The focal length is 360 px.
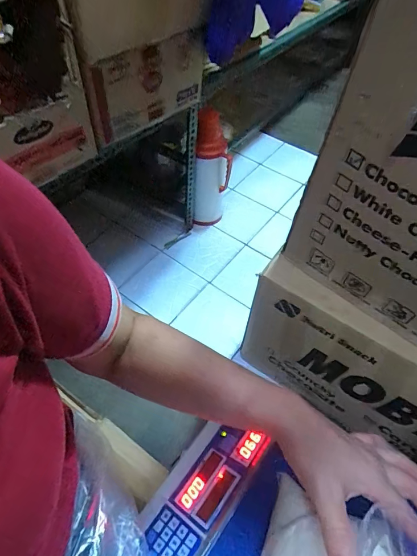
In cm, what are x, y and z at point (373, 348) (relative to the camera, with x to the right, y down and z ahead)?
(28.3, 12.1, 60.9)

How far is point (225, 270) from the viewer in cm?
114.4

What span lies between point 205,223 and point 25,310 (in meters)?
1.037

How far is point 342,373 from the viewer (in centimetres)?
69.2

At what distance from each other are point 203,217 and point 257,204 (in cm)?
22.7

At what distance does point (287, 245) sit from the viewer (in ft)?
2.173

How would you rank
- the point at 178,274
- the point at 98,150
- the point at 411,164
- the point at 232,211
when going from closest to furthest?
the point at 411,164
the point at 98,150
the point at 178,274
the point at 232,211

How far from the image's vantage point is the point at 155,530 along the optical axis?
45.5cm

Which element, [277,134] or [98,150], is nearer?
[98,150]

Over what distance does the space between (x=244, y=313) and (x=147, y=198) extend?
1.819 ft

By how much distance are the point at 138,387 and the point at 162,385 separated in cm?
3.0

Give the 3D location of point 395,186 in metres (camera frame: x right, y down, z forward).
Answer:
(0.227, -0.111, 0.433)

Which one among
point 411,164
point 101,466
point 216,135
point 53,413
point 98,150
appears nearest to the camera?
point 53,413

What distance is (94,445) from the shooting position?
462mm

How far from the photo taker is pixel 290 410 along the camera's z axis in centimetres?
31.3

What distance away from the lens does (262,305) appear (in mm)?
719

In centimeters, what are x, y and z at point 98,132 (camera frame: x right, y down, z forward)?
(-21.1, -28.0, 68.5)

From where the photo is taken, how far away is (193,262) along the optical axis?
1.153 metres

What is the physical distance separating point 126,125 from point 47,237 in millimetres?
568

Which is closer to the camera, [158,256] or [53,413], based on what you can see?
[53,413]

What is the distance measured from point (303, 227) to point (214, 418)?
37.3cm

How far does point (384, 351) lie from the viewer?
1.970ft

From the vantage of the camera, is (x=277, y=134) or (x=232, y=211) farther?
(x=277, y=134)
